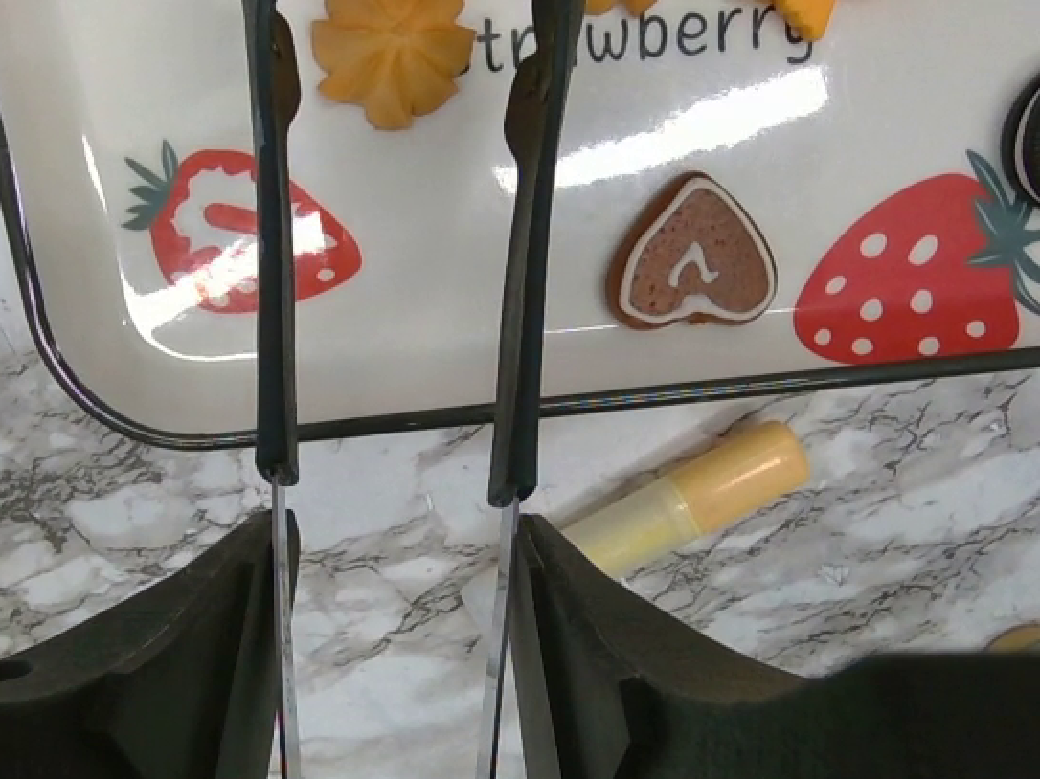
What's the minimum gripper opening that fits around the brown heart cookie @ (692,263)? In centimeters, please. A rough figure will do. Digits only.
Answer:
4
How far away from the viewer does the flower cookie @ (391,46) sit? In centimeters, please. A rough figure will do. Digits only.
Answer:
20
